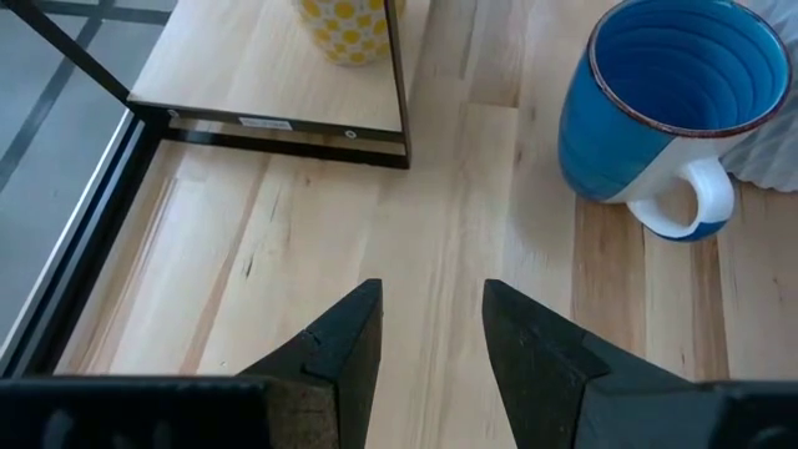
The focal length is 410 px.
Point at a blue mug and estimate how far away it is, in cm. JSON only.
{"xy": [675, 112], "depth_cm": 24.0}
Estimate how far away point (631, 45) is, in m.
0.219
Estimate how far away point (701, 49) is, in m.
0.212
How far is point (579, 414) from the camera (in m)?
0.061
